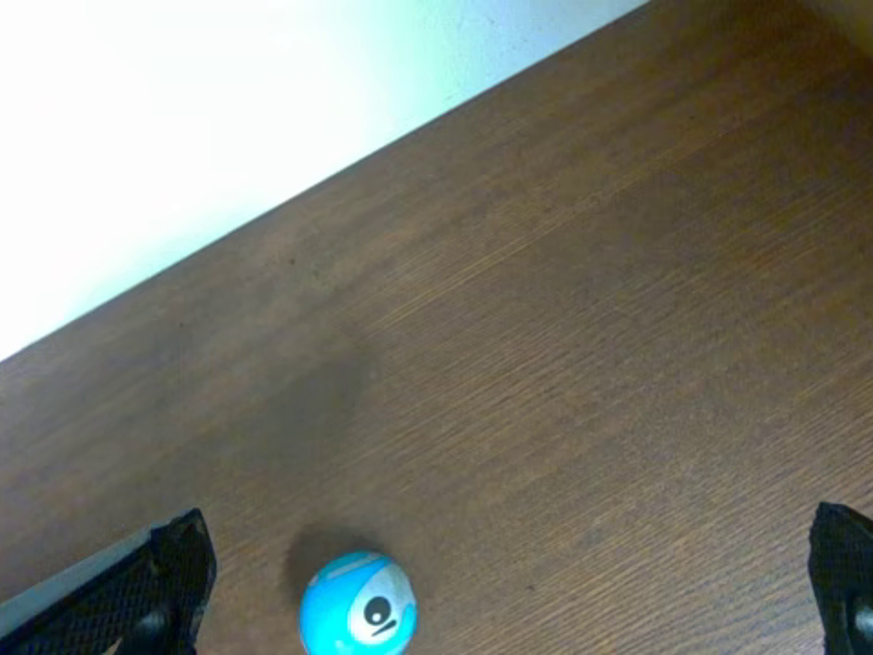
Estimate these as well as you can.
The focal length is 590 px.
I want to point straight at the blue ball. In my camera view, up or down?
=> down
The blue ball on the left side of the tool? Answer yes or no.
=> yes
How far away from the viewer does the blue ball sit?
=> 28.1 centimetres
